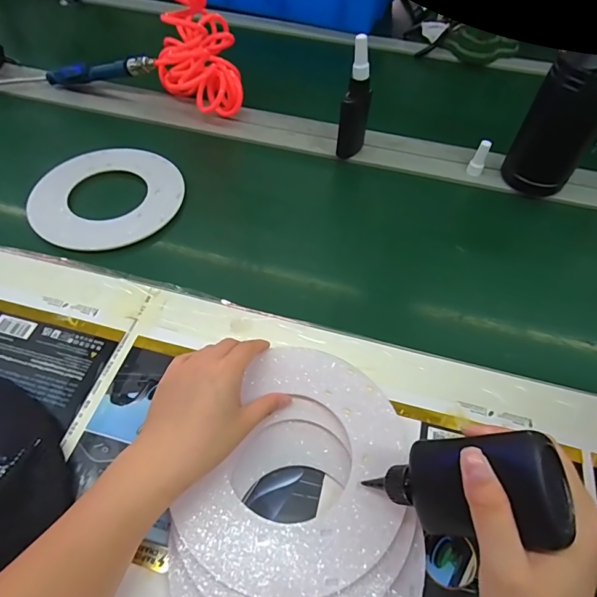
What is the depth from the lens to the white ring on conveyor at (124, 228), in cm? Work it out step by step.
Edges: (27, 217), (184, 182)
Physical size across the line of sight ≈ 21.2 cm
Size in the image = √((184 - 27)² + (217 - 182)²) = 161 px
Focal length ≈ 420 px
Distance = focal length × physical size / size in the image = 420 × 21.2 / 161 = 55.3 cm
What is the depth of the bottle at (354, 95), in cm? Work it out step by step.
Edges: (367, 36), (345, 159)
Physical size across the line of sight ≈ 17.2 cm
Size in the image = √((367 - 345)² + (159 - 36)²) = 125 px
Distance = focal length × physical size / size in the image = 420 × 17.2 / 125 = 57.8 cm
